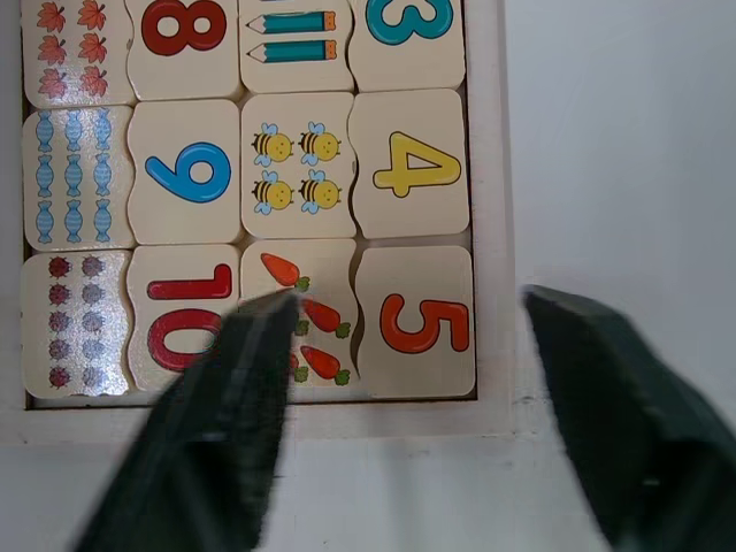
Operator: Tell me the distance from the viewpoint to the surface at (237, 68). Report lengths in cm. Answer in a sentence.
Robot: Along the camera's viewing axis, the surface at (237, 68) is 11.0 cm out.
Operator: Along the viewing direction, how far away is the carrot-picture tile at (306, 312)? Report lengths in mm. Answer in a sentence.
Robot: The distance between the lens and the carrot-picture tile at (306, 312) is 110 mm.
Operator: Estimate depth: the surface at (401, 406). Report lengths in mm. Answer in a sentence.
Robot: Measured from the camera, the surface at (401, 406) is 112 mm away.
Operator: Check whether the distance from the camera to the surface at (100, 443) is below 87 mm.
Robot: No
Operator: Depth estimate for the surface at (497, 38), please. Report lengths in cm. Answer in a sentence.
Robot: The distance from the camera to the surface at (497, 38) is 11.0 cm.
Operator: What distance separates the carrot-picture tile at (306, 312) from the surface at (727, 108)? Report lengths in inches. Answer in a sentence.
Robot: Between the carrot-picture tile at (306, 312) and the surface at (727, 108), the distance is 4.6 in.
